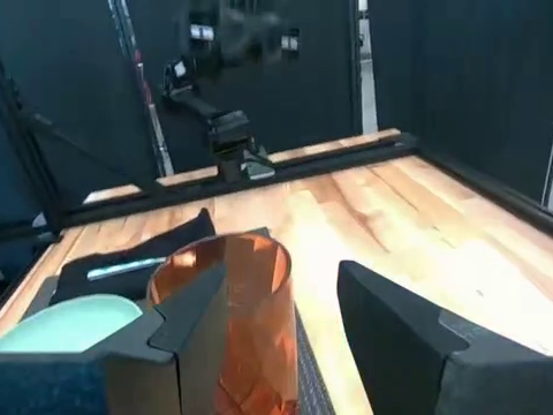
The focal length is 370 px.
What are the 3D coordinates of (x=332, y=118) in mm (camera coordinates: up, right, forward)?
(371, 229, 1590)

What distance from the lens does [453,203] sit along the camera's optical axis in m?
0.580

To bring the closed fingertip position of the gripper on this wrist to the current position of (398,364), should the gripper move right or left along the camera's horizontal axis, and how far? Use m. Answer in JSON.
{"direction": "right", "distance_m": 0.022}

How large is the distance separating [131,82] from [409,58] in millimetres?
1112

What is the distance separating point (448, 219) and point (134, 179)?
21.39 inches

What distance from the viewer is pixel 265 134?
5.182 feet

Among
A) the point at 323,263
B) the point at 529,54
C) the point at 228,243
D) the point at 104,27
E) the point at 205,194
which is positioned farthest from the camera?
the point at 529,54

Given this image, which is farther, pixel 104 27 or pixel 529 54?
pixel 529 54

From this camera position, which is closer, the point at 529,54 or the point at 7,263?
the point at 7,263

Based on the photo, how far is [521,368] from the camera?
47 millimetres

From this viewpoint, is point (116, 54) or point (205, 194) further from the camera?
point (116, 54)

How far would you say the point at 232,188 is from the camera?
0.741 metres

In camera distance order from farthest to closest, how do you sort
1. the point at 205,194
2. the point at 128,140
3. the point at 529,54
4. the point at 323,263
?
1. the point at 529,54
2. the point at 128,140
3. the point at 205,194
4. the point at 323,263

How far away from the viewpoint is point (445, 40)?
156.9 centimetres

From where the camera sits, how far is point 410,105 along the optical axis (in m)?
1.658

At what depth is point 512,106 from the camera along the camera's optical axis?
1.752 meters

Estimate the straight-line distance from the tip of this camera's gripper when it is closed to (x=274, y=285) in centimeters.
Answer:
14.2

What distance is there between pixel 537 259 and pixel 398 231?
0.515 ft

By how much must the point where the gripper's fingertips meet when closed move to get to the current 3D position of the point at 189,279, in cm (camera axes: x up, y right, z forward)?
(-3.0, -6.2, 14.6)

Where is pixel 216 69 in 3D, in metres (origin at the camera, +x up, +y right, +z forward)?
(0.205, -0.091, 0.555)

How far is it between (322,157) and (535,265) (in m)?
0.448

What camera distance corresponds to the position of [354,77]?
153.7 centimetres

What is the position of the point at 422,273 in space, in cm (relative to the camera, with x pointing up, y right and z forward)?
(-7.6, 16.7, 44.6)

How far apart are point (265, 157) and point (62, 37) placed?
1.007 metres

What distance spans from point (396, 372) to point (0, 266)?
1.879m

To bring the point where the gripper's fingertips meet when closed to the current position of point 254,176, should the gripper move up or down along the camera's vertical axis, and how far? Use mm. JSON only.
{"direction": "up", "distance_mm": 80}

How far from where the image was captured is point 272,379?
23.4 cm
